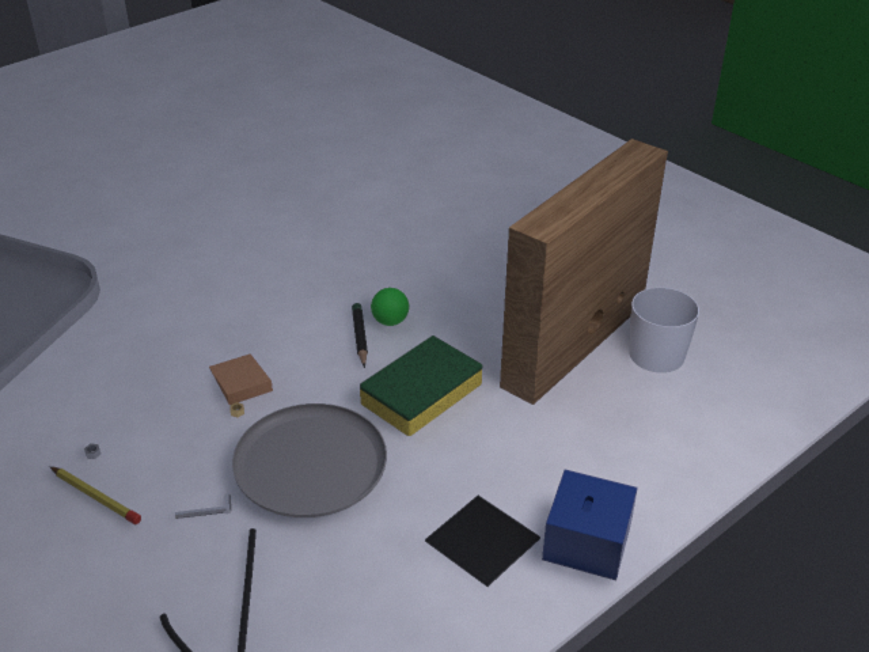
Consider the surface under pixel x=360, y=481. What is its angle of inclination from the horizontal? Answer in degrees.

1

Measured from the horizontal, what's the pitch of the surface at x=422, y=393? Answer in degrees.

0

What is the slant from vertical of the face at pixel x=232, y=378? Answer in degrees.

78

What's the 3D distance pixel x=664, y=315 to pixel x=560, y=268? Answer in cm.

18.7

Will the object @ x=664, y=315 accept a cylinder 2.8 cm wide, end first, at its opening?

Yes.

